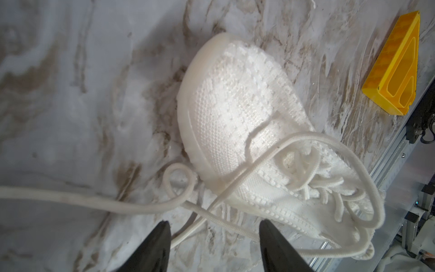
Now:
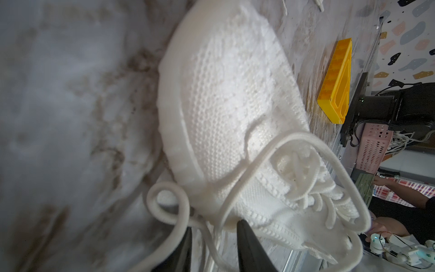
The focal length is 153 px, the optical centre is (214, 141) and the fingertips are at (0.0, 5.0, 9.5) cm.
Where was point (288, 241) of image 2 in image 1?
[300, 227]
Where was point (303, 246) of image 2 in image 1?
[320, 236]
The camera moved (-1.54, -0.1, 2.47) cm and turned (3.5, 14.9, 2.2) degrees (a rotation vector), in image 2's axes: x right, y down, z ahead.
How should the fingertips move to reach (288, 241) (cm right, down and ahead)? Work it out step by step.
In image 1: (300, 227)
Lens distortion: small
With the camera's turn undone = (300, 227) rotated by (-3.5, -14.9, -2.2) degrees = (258, 227)
Parallax in x = 258 - 288 = -30 px
Pixels from centre = 258 - 214 = 44 px
Depth = (focal length · move right - pixels from centre · move ahead) / parallax = (153 · (-1.54) - 44 · 2.47) / (-30) = (-235.62 - 108.68) / (-30) = -344.3 / (-30) = 11.5 cm
Right of the camera ≈ 5.6 cm
Down from the camera ≈ 7.0 cm
From the fingertips = (right, down, depth) - fingertips = (5.6, 7.0, 11.5) - (0.0, 5.0, 9.5) = (5.6, 2.0, 2.0) cm
Between the fingers? no
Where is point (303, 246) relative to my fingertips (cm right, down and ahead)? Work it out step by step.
In image 1: (320, 236)
Lens distortion: small
With the camera's turn undone = (320, 236) rotated by (-3.5, -14.9, -2.2) degrees = (275, 233)
Parallax in x = 275 - 303 = -28 px
Pixels from centre = 275 - 214 = 61 px
Depth = (focal length · move right - pixels from centre · move ahead) / parallax = (153 · (-1.54) - 61 · 2.47) / (-28) = (-235.62 - 150.67) / (-28) = -386.29 / (-28) = 13.8 cm
Right of the camera ≈ 8.1 cm
Down from the camera ≈ 8.9 cm
From the fingertips = (right, down, depth) - fingertips = (8.1, 8.9, 13.8) - (0.0, 5.0, 9.5) = (8.1, 3.9, 4.3) cm
Between the fingers? no
